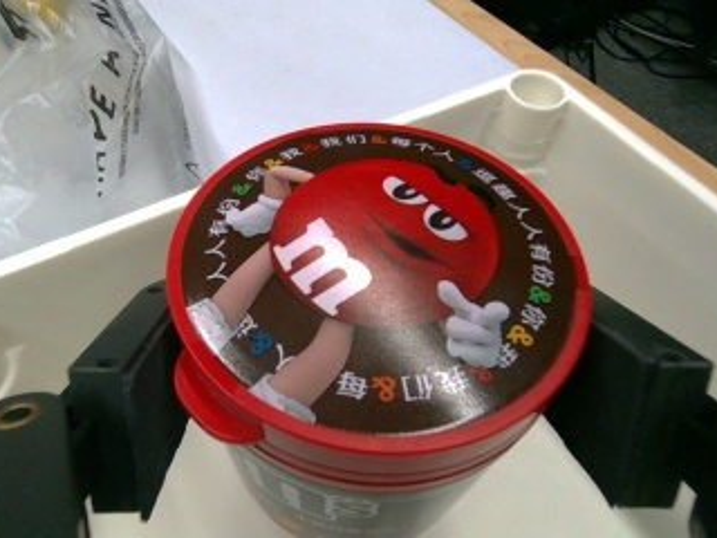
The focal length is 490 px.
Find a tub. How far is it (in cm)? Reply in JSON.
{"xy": [377, 308], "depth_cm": 7.1}
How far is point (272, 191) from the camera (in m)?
0.085
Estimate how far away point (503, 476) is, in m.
0.160
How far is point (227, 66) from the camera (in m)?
0.284
